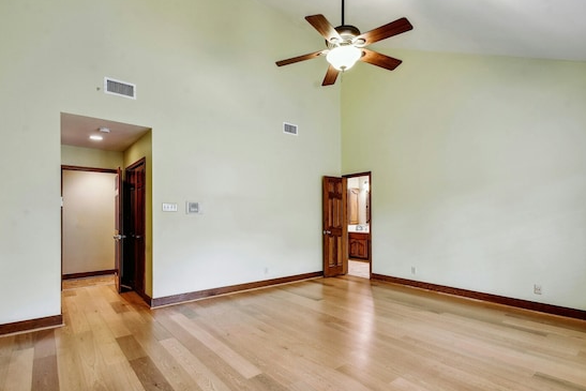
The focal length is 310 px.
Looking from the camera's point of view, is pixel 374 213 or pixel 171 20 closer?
pixel 171 20

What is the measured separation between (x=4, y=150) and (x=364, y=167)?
569 cm

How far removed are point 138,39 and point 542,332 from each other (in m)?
6.29

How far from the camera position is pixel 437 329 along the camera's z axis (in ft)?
12.1

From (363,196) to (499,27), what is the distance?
761 cm

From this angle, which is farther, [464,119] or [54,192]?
[464,119]

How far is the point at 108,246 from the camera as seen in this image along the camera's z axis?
22.2 ft

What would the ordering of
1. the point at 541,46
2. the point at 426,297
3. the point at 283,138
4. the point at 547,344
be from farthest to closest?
the point at 283,138, the point at 426,297, the point at 541,46, the point at 547,344

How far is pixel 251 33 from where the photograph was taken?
18.5 ft

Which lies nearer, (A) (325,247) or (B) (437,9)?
(B) (437,9)

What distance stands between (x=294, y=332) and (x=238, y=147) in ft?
10.4

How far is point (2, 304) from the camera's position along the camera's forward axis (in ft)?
11.1

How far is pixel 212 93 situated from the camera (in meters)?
5.12

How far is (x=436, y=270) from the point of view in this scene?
17.9 ft

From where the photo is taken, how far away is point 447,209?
5.36 metres

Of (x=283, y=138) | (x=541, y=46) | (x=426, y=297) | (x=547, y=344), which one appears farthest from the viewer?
(x=283, y=138)

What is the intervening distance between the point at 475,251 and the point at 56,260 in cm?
590

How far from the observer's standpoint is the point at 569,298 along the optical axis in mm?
4152

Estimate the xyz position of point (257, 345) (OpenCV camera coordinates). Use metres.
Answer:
(-0.37, 1.56, 3.18)

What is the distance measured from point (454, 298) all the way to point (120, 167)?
6230 mm

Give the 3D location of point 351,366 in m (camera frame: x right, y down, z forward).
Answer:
(0.52, 1.53, 2.74)

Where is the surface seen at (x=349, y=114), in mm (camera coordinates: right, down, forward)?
(1222, -1755, 6943)

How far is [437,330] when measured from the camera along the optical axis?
365 centimetres
